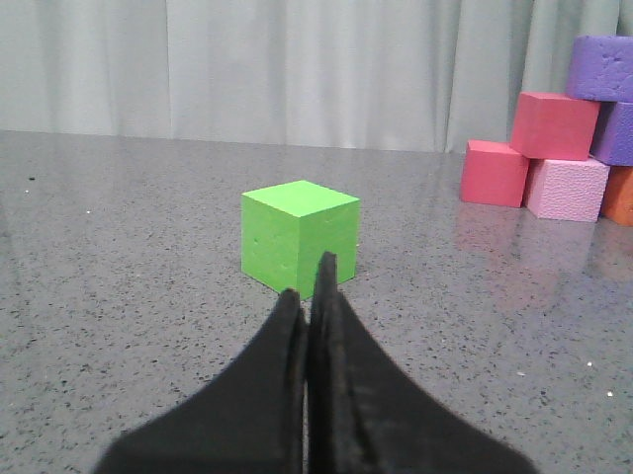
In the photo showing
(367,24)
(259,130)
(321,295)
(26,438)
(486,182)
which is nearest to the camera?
(321,295)

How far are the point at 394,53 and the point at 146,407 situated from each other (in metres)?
0.650

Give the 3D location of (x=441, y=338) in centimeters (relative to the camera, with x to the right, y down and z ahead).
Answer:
(7.5, 7.4, 29.3)

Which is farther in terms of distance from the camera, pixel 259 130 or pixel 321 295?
pixel 259 130

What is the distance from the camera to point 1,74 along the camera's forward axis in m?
0.754

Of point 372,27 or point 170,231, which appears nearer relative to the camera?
point 170,231

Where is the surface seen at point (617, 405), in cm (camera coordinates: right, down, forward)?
(15.1, 9.6, 24.5)

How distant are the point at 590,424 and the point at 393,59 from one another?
0.619 metres

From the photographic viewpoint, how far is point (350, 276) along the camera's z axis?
0.356 metres

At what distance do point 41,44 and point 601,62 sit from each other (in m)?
0.750

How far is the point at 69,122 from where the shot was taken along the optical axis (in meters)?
0.776

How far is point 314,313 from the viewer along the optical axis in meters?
0.121

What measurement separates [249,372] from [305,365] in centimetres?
3.1

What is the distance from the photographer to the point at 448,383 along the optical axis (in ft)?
0.834

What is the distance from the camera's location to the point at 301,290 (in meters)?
0.321

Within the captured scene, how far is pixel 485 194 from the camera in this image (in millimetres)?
540

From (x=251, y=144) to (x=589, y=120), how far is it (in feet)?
1.557

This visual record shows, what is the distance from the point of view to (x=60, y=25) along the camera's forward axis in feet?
2.395

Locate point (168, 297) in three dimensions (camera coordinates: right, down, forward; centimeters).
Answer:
(-9.8, 5.5, 32.1)

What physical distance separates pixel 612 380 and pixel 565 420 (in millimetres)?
51

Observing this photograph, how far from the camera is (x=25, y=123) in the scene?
2.551 ft

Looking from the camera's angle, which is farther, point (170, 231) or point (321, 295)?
point (170, 231)

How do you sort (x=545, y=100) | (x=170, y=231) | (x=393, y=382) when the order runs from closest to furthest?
1. (x=393, y=382)
2. (x=170, y=231)
3. (x=545, y=100)
